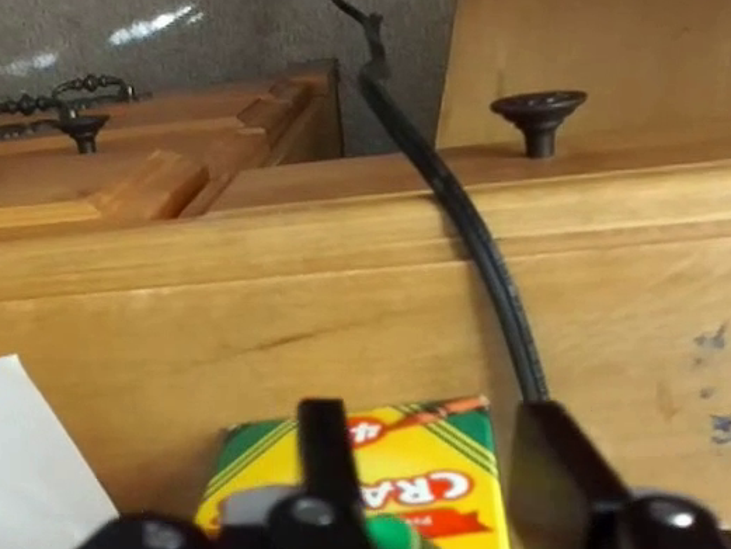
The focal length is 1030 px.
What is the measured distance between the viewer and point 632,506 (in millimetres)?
132

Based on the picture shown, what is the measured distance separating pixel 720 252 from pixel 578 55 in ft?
1.19

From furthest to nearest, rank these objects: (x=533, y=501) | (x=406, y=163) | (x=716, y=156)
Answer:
(x=406, y=163) > (x=716, y=156) > (x=533, y=501)

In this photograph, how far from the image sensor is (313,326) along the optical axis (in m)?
0.28

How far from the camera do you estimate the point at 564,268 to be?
27.9 cm

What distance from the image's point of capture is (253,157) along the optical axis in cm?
55.2

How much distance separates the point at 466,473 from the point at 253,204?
0.412 ft

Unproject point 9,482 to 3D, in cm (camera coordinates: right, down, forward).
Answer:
(-10.1, 5.8, 27.8)

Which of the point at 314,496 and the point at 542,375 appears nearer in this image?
the point at 314,496

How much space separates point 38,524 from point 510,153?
0.662 feet

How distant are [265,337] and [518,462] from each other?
0.425 feet

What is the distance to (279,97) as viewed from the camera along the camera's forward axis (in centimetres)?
77.8

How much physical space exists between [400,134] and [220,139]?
28.7 centimetres

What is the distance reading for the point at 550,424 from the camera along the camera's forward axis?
0.16m

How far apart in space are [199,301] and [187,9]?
769mm

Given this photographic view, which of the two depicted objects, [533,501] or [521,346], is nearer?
[533,501]

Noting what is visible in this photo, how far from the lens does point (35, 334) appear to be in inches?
11.39

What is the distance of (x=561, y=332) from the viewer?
283mm

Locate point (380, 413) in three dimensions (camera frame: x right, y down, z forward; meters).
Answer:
(0.004, 0.039, 0.287)

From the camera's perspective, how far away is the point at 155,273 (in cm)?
28.7

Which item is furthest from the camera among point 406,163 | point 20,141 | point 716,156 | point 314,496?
point 20,141

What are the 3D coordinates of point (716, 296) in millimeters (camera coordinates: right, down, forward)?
(89, 6, 279)

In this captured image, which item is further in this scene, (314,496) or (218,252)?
(218,252)
